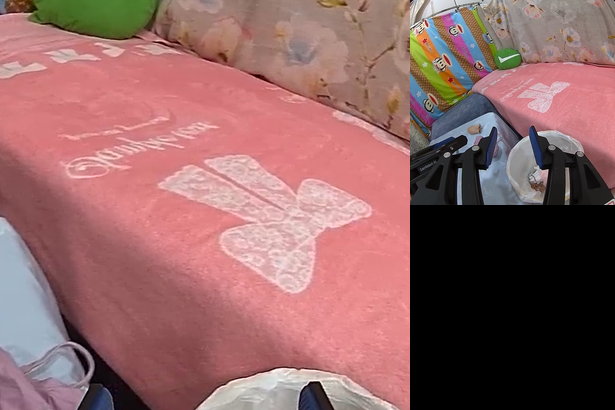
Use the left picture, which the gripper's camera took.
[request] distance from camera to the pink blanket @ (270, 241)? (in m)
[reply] 0.484
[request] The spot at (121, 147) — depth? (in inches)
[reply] 23.0
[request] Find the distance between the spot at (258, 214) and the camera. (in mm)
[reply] 526
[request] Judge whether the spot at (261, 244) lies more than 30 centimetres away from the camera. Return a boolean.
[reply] true
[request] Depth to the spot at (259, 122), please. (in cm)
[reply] 78.1
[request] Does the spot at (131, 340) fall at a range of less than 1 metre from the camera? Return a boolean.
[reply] true
